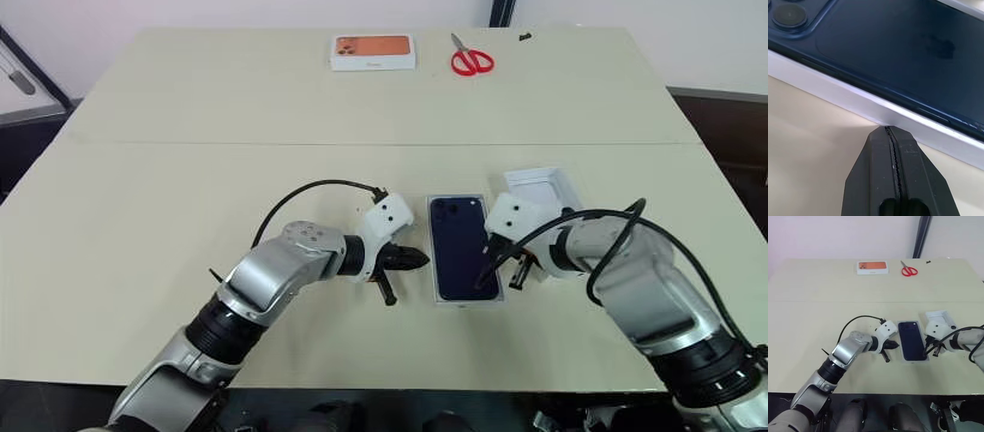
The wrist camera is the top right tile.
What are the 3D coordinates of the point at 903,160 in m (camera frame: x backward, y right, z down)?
(-0.067, 0.009, 0.016)

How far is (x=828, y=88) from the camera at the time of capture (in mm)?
92

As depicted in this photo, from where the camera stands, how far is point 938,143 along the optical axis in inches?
3.79

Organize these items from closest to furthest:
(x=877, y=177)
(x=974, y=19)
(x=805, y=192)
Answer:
1. (x=877, y=177)
2. (x=805, y=192)
3. (x=974, y=19)

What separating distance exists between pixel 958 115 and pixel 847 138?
0.163 feet

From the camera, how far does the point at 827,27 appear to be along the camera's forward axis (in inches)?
3.94

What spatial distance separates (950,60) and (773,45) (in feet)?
0.274

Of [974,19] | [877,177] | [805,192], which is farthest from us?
[974,19]

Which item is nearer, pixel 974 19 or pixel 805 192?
pixel 805 192

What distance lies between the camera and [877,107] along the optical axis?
0.090m

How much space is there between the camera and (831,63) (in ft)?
0.296

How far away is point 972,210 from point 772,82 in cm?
11.1

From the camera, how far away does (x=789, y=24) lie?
0.304 feet

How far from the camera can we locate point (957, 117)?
0.299ft

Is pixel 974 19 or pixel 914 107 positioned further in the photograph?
pixel 974 19

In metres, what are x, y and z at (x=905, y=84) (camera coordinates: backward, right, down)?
(-0.095, 0.013, -0.010)

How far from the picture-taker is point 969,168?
0.345 ft

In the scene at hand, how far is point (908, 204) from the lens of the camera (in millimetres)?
56

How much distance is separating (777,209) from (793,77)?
0.055 meters

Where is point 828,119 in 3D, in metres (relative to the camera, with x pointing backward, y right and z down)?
(-0.100, -0.022, 0.006)

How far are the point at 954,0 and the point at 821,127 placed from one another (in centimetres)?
11.8

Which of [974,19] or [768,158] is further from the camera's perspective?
[974,19]
